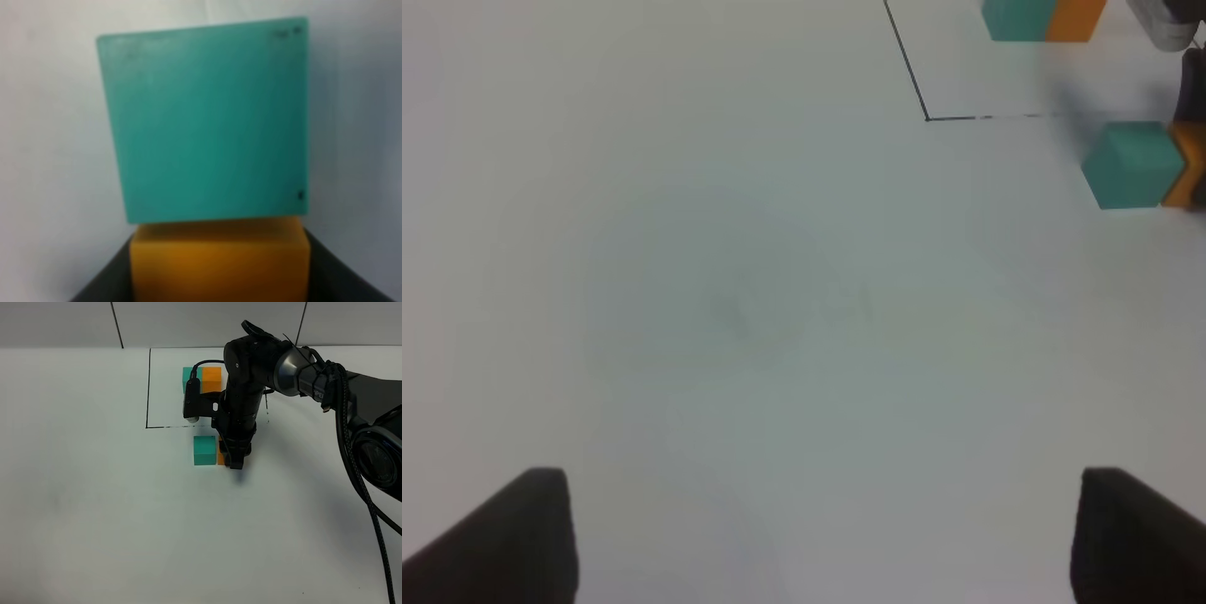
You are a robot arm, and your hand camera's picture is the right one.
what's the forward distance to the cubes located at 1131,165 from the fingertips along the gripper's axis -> Looks like 33.8 cm.
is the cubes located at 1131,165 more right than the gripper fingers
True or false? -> true
